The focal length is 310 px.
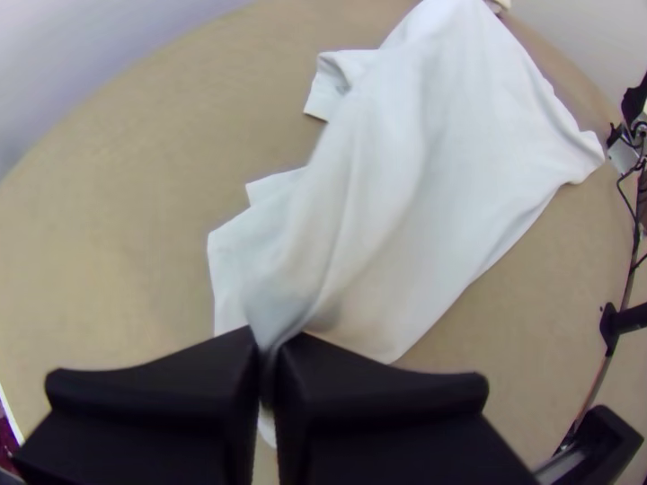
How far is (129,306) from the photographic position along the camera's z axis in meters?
0.238

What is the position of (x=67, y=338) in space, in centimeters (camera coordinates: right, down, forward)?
(-24.8, 9.7, 21.9)

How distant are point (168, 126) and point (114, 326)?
0.237m

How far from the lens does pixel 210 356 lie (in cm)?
6.3

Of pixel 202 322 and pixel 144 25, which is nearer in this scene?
pixel 202 322

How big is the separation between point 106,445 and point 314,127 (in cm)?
33.0

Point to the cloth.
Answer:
(413, 189)

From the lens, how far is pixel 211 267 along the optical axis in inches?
9.96

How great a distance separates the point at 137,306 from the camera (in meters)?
0.238

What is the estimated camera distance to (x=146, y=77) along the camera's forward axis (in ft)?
1.169

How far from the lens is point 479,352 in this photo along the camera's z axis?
0.242 meters

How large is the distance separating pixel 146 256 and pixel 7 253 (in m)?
0.239

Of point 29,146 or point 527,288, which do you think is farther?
point 29,146

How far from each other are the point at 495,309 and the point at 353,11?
0.507 m

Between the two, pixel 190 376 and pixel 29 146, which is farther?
pixel 29 146

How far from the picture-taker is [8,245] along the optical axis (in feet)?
0.811

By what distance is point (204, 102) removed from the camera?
1.090ft

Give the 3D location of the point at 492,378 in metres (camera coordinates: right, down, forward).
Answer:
(0.161, 0.119, 0.233)
